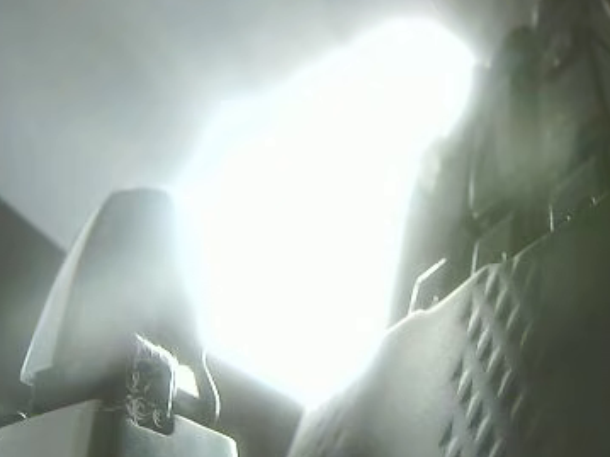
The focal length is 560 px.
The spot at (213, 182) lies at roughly 0.488m from the camera.
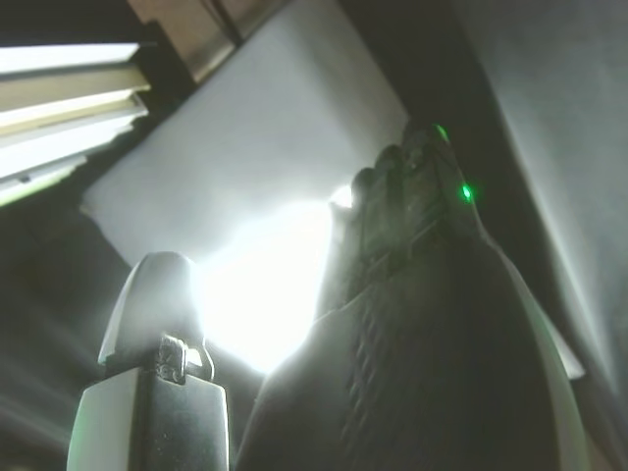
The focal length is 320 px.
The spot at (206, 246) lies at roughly 0.500m from the camera.
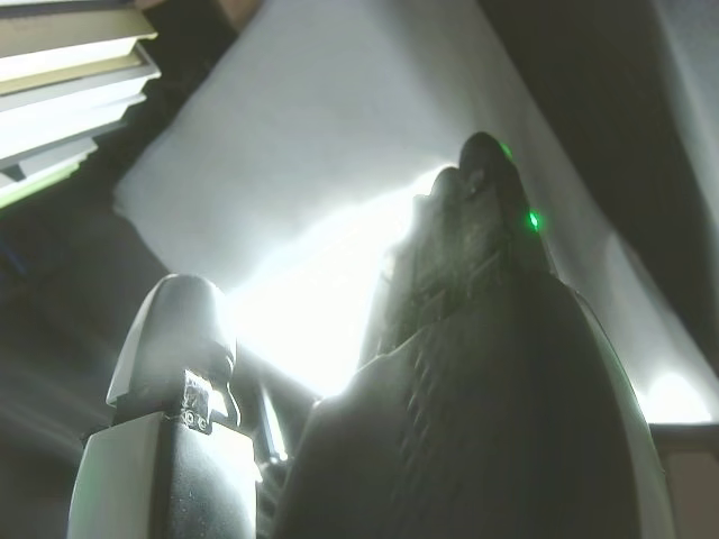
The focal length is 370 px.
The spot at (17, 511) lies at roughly 0.578m from the camera.
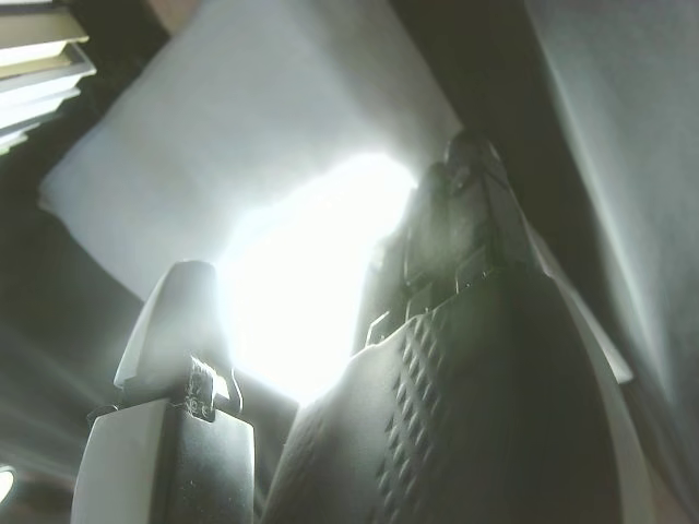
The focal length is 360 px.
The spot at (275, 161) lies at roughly 0.371m from the camera.
